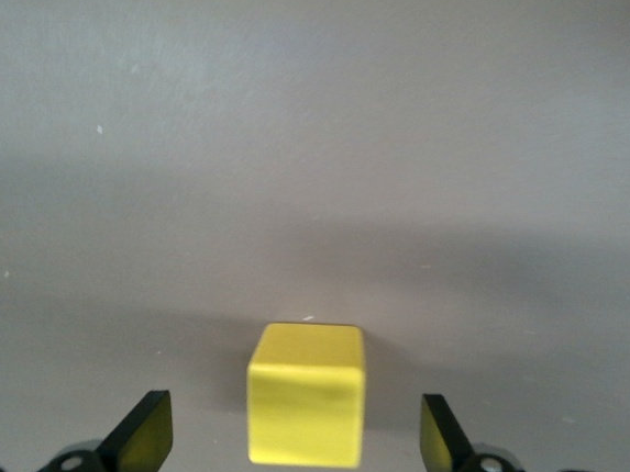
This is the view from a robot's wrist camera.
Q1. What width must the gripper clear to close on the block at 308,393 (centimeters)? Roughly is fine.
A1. Maybe 5cm.

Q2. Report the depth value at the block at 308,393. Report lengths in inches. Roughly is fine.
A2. Roughly 7in from the viewpoint.

